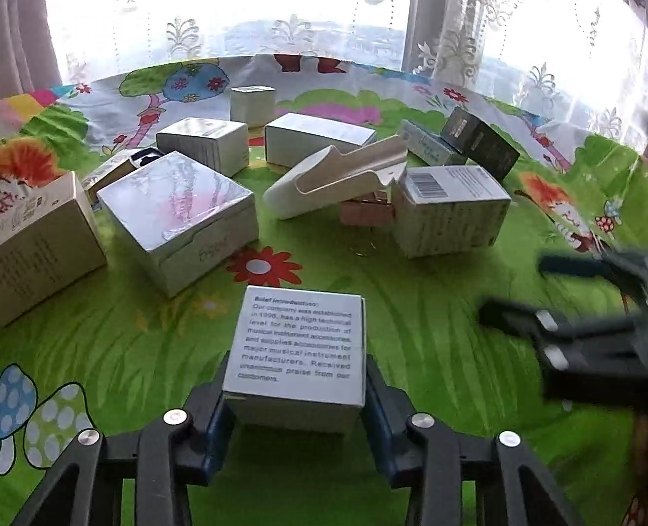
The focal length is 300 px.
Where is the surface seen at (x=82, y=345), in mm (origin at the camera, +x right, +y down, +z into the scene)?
(-123, 41, 116)

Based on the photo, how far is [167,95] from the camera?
350 mm

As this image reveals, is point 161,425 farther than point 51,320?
No

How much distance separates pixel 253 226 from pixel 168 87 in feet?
1.177

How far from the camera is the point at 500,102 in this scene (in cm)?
42.1

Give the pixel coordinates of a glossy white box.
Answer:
(178, 216)

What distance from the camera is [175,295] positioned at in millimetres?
143

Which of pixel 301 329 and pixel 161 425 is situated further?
pixel 301 329

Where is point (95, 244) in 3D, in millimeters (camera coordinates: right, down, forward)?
(-136, -13, 145)

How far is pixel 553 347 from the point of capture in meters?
0.096

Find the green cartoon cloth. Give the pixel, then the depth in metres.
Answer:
(427, 315), 0.152 metres

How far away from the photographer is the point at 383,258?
179 mm

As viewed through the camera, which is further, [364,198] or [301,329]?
[364,198]

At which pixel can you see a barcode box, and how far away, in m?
[452, 209], 0.158 m

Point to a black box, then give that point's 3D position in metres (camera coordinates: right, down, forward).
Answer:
(482, 142), at (0.148, -0.112, 0.240)

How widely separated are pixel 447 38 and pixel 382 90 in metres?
0.173

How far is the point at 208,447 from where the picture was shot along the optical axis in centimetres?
6.5

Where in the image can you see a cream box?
[32,246]

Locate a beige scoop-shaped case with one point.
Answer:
(338, 177)

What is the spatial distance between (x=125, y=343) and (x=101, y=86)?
0.468m

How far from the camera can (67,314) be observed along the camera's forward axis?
0.127m

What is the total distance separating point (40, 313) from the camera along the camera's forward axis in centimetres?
12.3

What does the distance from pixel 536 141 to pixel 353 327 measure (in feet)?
1.630
